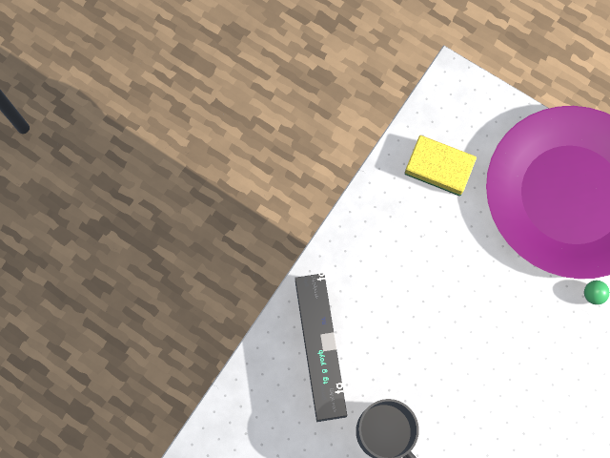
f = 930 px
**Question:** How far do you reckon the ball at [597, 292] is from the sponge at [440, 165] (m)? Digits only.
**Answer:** 0.29

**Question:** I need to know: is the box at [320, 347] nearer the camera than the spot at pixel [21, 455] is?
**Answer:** Yes.

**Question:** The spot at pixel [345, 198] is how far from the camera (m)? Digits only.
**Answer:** 1.39

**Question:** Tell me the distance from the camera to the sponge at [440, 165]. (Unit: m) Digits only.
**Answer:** 1.37

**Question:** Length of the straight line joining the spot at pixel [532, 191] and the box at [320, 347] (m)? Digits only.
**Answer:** 0.40

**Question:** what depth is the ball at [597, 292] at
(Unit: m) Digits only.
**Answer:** 1.32

